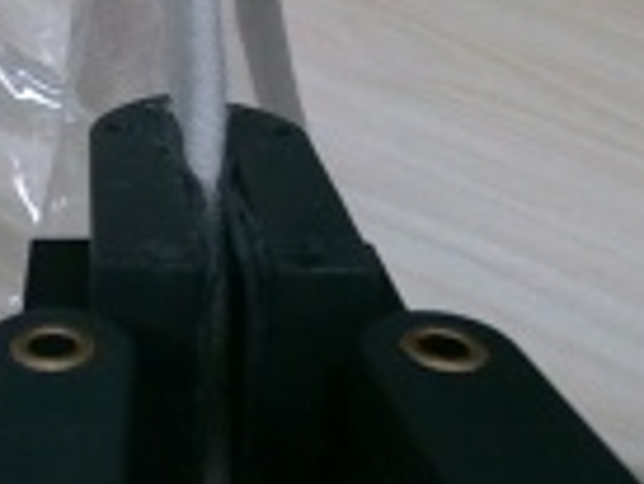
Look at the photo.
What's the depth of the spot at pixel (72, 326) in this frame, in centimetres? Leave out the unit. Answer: 7.4
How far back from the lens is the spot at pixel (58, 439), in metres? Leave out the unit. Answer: 0.063
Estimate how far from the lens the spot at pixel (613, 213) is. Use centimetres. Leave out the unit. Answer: 31.5
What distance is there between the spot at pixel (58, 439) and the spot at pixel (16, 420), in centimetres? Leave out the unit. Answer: 0.3
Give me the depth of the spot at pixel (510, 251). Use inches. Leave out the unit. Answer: 12.1
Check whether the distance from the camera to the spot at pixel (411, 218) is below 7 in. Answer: Nope.
